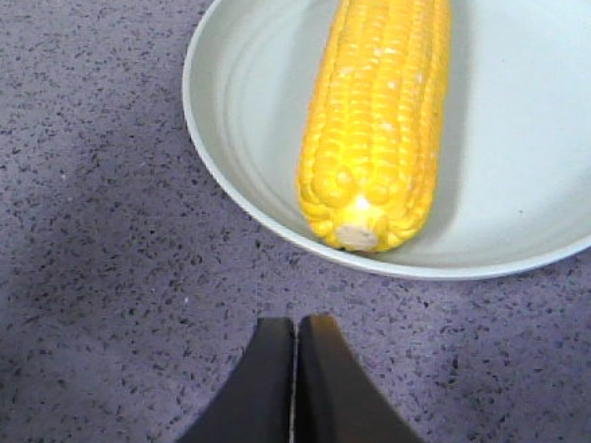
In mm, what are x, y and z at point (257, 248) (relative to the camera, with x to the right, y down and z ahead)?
(-14, 10, 249)

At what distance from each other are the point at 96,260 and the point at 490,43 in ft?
0.62

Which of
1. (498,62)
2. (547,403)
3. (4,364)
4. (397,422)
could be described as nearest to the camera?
(397,422)

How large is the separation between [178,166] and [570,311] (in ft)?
0.52

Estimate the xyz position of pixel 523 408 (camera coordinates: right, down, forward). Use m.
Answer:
(0.071, 0.058, 0.211)

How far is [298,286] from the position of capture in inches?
9.45

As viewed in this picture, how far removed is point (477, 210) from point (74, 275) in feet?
0.49

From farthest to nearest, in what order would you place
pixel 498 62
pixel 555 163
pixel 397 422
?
pixel 498 62
pixel 555 163
pixel 397 422

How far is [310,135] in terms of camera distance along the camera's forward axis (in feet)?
0.74

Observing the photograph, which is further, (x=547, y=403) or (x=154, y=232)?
(x=154, y=232)

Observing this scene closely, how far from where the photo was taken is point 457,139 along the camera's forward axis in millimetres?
265

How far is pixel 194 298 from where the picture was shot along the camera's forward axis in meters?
0.24

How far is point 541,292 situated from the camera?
9.15 inches

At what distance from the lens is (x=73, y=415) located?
221mm

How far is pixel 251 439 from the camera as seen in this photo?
8.0 cm

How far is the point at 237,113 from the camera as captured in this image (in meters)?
0.28

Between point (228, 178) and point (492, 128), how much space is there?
108 millimetres

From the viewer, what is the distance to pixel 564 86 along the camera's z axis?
0.27 metres

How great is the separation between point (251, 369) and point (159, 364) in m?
0.14

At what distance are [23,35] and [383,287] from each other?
8.52 inches

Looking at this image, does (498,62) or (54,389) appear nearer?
(54,389)

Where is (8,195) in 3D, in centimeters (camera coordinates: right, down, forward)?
(-11.5, -1.0, 27.2)

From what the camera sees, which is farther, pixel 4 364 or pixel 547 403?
pixel 4 364
